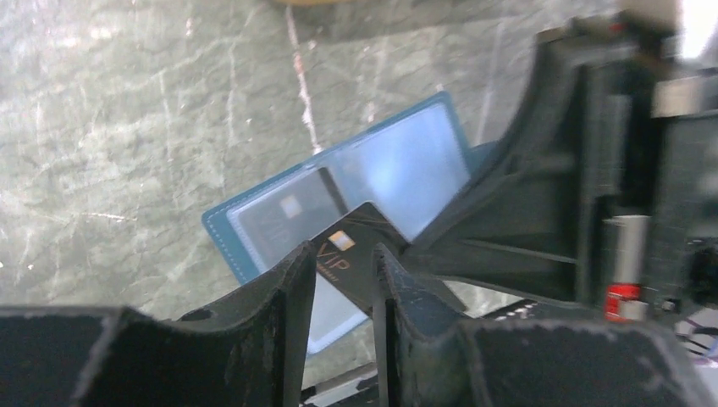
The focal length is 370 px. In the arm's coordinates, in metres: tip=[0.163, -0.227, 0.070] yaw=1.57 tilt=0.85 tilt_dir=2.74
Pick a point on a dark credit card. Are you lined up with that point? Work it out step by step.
Dark credit card: pixel (345, 243)
Spot straight below the gripper: (303, 224)
Gap right in the image ≈ 0.016 m
Gap up in the image ≈ -0.007 m
Image right, in the arm's axes = (cos(yaw), sin(yaw)) = (cos(1.57), sin(1.57)) = (0.001, 1.000)
Image up, in the arm's axes = (-sin(yaw), cos(yaw)) = (-1.000, 0.001)
Move = gap right × image right + gap up × image up = 0.016 × (0.001, 1.000) + (-0.007) × (-1.000, 0.001) = (0.007, 0.016) m
Target = tip + move = (0.163, -0.227) + (0.007, 0.016) = (0.170, -0.211) m
Distance to move = √(0.007² + 0.016²) = 0.017 m
Lined up (within 0.02 m)? 0.017 < 0.02, so yes
